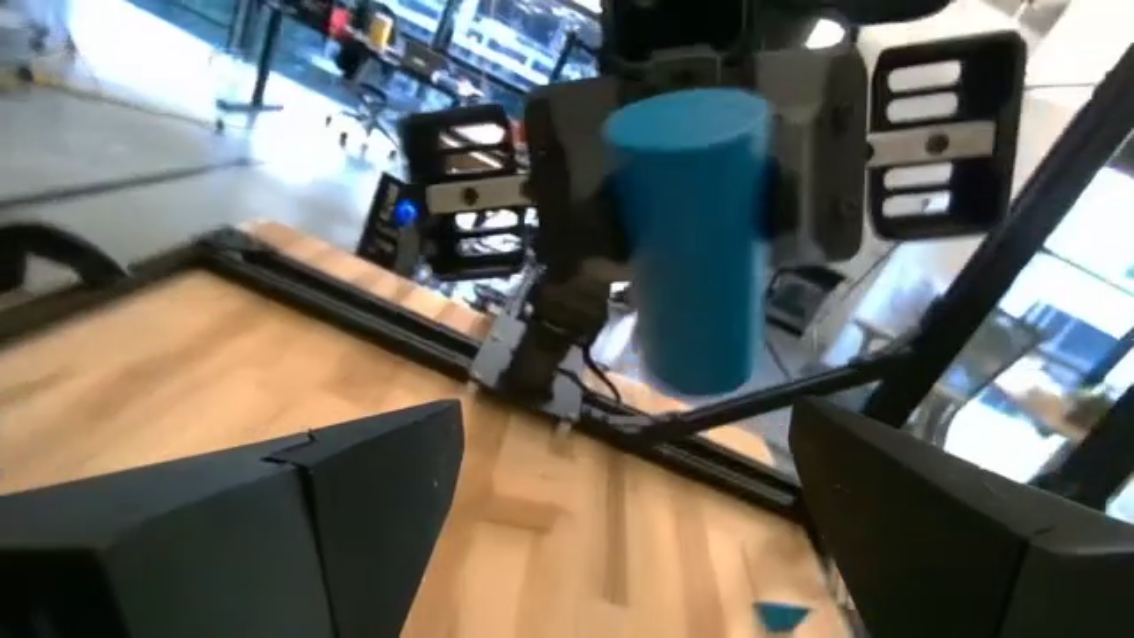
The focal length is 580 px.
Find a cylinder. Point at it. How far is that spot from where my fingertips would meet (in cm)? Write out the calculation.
Where the fingertips would meet: pixel (625, 425), depth ≈ 11.0 cm
Cylinder: pixel (686, 135), depth ≈ 9.8 cm
Ahead = object depth − fingertip depth = 9.8 − 11.0 = -1.2 cm
Right of the fingertips ≈ 0.9 cm
Down from the fingertips ≈ -5.2 cm
Distance = √(ahead² + right² + down²) = √((-1.2)² + 0.9² + (-5.2)²) = 5.4 cm
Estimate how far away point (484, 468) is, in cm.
51.4
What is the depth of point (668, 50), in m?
0.182
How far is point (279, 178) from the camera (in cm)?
321.8
